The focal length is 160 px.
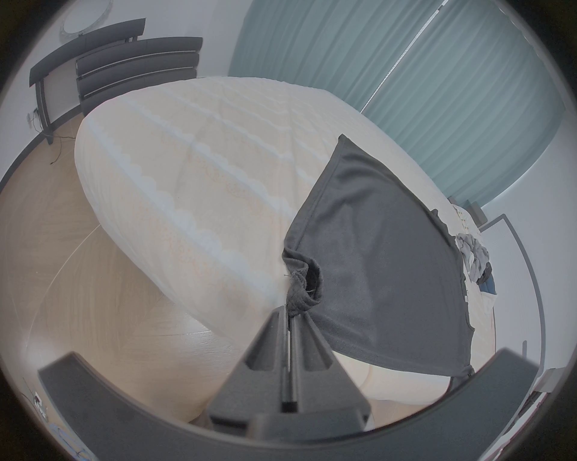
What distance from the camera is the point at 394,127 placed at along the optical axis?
109.3 centimetres

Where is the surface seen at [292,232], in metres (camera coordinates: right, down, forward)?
(0.004, 0.002, 0.150)

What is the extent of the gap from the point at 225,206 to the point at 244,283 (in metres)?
0.07

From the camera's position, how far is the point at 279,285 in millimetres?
123

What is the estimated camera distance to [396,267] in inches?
7.09

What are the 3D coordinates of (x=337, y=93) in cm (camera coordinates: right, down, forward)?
(46.5, -128.7, 112.8)

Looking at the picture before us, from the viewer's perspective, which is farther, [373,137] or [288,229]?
[373,137]

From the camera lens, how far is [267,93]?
13.44 inches

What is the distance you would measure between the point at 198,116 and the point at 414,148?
174.8 cm

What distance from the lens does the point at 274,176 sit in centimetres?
17.8

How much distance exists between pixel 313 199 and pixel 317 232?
4.5 centimetres

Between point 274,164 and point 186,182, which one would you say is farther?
point 274,164

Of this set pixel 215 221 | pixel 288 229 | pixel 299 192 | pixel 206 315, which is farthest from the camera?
pixel 299 192

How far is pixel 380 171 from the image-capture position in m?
0.31

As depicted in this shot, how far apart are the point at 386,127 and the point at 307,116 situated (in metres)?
1.36

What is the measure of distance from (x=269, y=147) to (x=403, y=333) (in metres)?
0.30

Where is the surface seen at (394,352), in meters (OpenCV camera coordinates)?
(0.116, 0.133, 0.120)

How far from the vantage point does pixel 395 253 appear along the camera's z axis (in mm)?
194

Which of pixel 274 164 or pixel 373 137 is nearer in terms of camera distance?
pixel 274 164

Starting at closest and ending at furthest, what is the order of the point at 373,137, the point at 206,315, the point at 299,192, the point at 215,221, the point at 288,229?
the point at 206,315
the point at 215,221
the point at 288,229
the point at 299,192
the point at 373,137

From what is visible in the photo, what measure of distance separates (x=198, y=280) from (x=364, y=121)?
3.513 feet

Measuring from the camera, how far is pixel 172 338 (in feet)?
1.02

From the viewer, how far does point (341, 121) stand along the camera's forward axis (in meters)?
0.46
